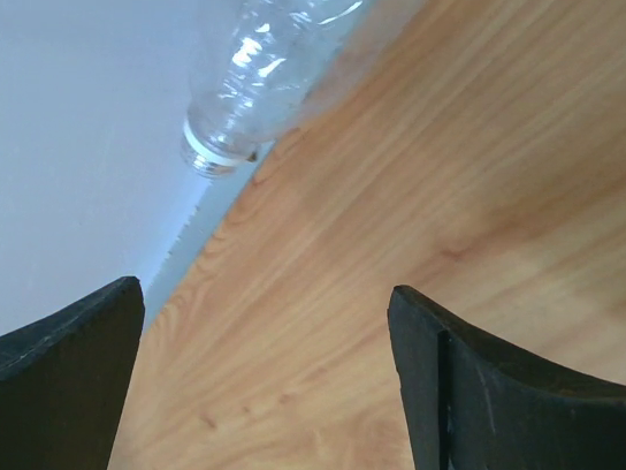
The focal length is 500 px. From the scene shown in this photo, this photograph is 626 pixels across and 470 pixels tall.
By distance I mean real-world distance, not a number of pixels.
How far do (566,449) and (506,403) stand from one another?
14 mm

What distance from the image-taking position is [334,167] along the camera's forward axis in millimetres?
211

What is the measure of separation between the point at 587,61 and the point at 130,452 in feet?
1.652

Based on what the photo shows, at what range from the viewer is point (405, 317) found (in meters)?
0.128

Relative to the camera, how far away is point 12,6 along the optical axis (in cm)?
13.4

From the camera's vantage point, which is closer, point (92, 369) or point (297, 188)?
point (92, 369)

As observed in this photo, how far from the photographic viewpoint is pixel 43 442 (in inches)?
3.45

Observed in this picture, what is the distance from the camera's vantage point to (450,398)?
0.093m

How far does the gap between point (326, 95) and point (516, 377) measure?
148 millimetres

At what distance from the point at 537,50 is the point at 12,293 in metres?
0.286

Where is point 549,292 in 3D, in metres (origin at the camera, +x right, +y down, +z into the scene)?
(0.074, 0.018, 0.159)

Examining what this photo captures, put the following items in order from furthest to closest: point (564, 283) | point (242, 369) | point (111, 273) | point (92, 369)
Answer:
point (111, 273) > point (242, 369) > point (564, 283) > point (92, 369)

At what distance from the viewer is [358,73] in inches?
7.47

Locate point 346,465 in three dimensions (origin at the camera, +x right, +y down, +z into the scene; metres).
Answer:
(0.017, 0.115, 0.248)

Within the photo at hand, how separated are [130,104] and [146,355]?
26.5cm

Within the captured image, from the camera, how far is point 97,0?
0.147 meters

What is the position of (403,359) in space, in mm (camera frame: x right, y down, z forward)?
(23, 33, 131)

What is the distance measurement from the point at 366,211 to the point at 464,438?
0.126 meters

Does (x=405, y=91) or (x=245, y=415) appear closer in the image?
(x=405, y=91)

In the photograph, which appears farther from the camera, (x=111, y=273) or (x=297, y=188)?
(x=111, y=273)

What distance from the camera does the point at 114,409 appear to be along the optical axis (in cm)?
12.3

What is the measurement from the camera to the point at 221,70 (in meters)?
0.185

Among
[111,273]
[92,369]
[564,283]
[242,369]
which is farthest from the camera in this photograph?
[111,273]
